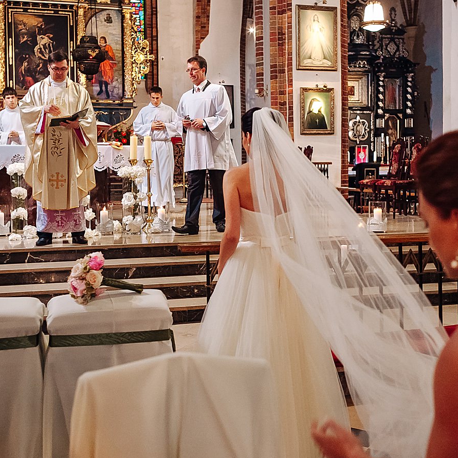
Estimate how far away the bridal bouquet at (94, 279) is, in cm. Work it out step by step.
Edges: (72, 298), (141, 284)
True span ≈ 32.7 cm
Span in the image = √((141 - 72)² + (298 - 284)²) = 70 px
Focal length ≈ 690 px
Depth = focal length × true span / span in the image = 690 × 32.7 / 70 = 322.3 cm
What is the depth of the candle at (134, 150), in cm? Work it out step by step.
Edges: (134, 134), (133, 163)
True span ≈ 37.4 cm
Span in the image = √((134 - 133)² + (163 - 134)²) = 29 px
Depth = focal length × true span / span in the image = 690 × 37.4 / 29 = 889.9 cm
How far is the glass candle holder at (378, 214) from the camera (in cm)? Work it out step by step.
Edges: (377, 201), (376, 231)
True span ≈ 30.3 cm
Span in the image = √((377 - 376)² + (231 - 201)²) = 30 px
Depth = focal length × true span / span in the image = 690 × 30.3 / 30 = 696.9 cm
